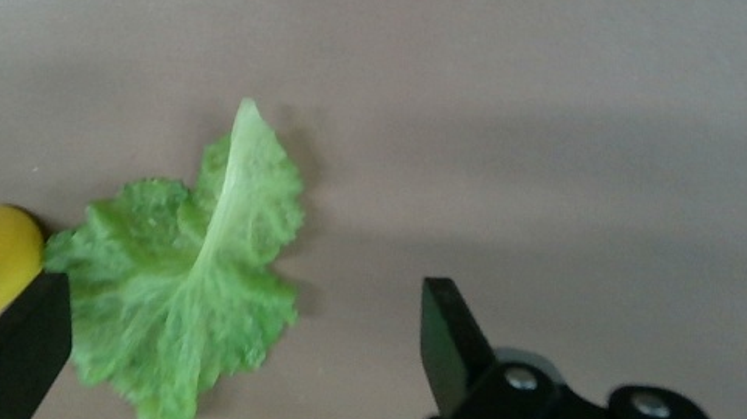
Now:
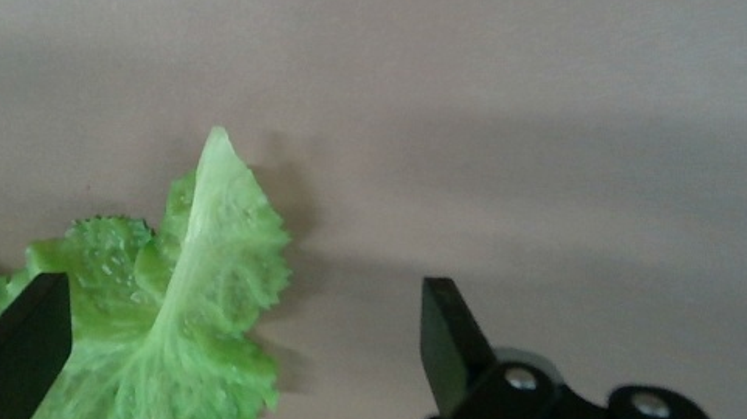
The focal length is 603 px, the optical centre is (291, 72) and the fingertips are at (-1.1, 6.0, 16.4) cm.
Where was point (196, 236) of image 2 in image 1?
[231, 185]
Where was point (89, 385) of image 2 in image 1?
[142, 315]
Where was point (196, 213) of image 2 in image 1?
[231, 166]
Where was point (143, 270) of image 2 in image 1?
[185, 218]
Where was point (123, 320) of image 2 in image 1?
[169, 260]
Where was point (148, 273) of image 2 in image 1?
[189, 221]
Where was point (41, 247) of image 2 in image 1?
[97, 205]
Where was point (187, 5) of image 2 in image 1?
[211, 3]
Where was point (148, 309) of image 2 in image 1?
[188, 251]
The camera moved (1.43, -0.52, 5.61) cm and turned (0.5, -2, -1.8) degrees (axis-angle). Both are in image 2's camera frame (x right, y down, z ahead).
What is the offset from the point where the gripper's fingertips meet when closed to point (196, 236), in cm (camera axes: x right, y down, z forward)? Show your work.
Match in image 1: (231, 185)
Lens distortion: small
Corrected for the turn = (231, 185) rotated by (-0.5, 2, 1.8) degrees = (249, 189)
Disparity in x = 249 - 196 = 53 px
Pixels from centre = 249 - 291 = -42 px
Depth = (focal length × move right - pixels from centre × move ahead) / disparity = (603 × 1.43 - (-42) × 5.61) / 53 = (862.29 - (-235.62)) / 53 = 1097.91 / 53 = 20.7 cm
Right of the camera = (x - centre x) × depth / focal length = (196 - 291) × 20.7 / 603 = -3.3 cm
Down from the camera = (y - centre y) × depth / focal length = (236 - 72) × 20.7 / 603 = 5.6 cm
From the fingertips = (right, down, depth) - fingertips = (-3.3, 5.6, 20.7) - (-1.1, 6.0, 16.4) = (-2.2, -0.4, 4.3) cm
Between the fingers? no
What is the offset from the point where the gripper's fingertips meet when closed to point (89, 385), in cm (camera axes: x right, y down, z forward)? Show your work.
Match in image 1: (142, 315)
Lens distortion: small
Corrected for the turn = (142, 315) rotated by (-0.5, 2, 1.8) degrees = (156, 315)
Disparity in y = 315 - 385 = -70 px
Pixels from centre = 315 - 72 = 243 px
Depth = (focal length × move down - pixels from centre × move ahead) / disparity = (603 × (-0.52) - 243 × 5.61) / (-70) = (-313.56 - 1363.23) / (-70) = -1676.79 / (-70) = 24.0 cm
Right of the camera ≈ -8.1 cm
Down from the camera ≈ 12.7 cm
From the fingertips = (right, down, depth) - fingertips = (-8.1, 12.7, 24.0) - (-1.1, 6.0, 16.4) = (-7.0, 6.7, 7.6) cm
Between the fingers? no
